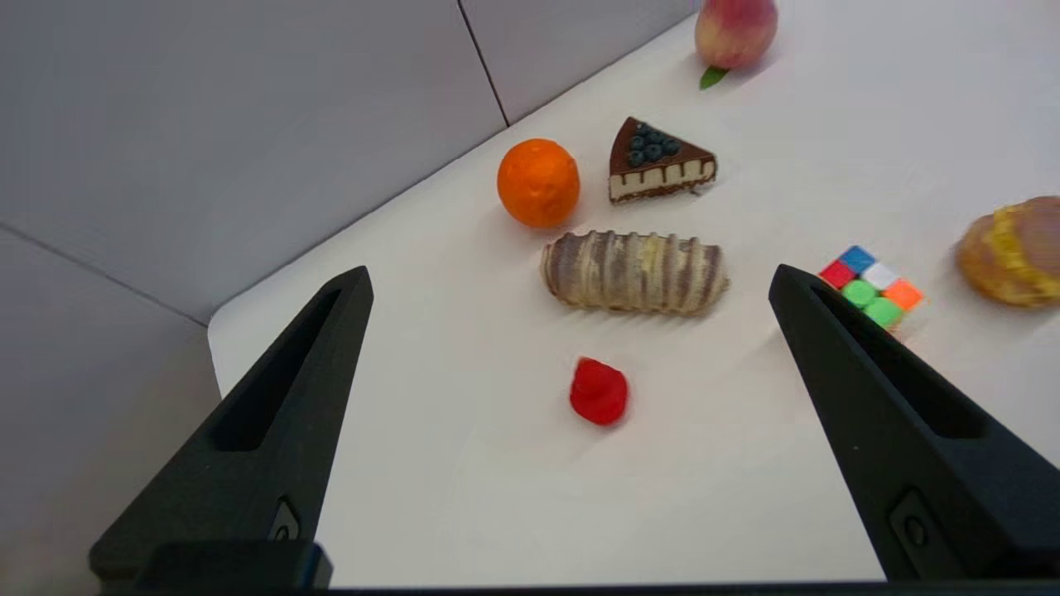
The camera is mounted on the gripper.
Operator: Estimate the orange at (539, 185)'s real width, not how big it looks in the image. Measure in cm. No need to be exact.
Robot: roughly 7 cm
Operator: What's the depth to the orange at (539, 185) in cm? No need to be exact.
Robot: About 46 cm.
